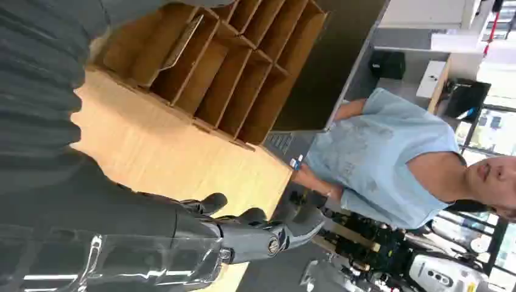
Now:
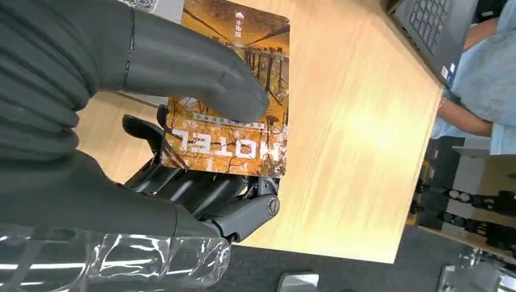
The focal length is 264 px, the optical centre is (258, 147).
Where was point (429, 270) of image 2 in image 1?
[298, 265]
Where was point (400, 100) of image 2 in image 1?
[252, 186]
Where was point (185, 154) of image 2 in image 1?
out of view
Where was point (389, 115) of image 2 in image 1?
[240, 199]
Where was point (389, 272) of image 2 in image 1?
[264, 268]
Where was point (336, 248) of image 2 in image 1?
out of view
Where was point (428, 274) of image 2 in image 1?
[296, 268]
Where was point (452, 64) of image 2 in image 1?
[301, 155]
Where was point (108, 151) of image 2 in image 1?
out of view
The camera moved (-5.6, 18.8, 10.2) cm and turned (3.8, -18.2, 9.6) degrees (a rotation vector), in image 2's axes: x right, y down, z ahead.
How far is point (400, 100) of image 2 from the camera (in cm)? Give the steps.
Same point in image 1: (252, 186)
Lens distortion: small
With the camera's turn undone = (252, 186) rotated by (-3.8, 18.2, -9.6) degrees = (347, 200)
Parallax in y = 200 - 100 = 100 px
Pixels from centre = 200 - 147 = 53 px
Depth = (focal length * move down - pixels from centre * move ahead) / parallax = (264 * 18.8 - 53 * 10.2) / 100 = (4963.2 - 540.6) / 100 = 4422.6 / 100 = 44.2 cm
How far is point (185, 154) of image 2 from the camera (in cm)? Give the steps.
Same point in image 1: out of view, so can't triangulate
Depth by eye ~ 11.2 cm
